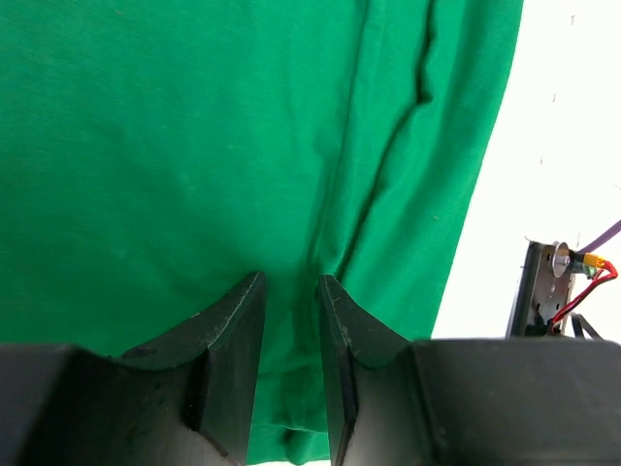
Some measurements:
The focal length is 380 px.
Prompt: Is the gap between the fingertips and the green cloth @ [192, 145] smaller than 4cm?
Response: No.

